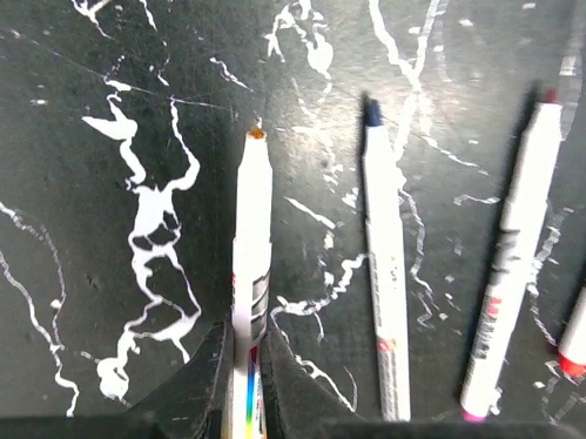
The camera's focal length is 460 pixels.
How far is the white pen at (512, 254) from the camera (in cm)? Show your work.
Physical size ≈ 1.1 cm
Edges: (497, 251), (533, 260)
Size in pixels = sqrt((533 - 497)^2 + (260 - 251)^2) = 37 px
Depth = focal length * physical size / size in pixels = 460 * 1.1 / 37 = 13.7 cm
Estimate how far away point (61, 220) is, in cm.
13.7
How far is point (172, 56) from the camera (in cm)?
11.5
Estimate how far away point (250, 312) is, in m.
0.127
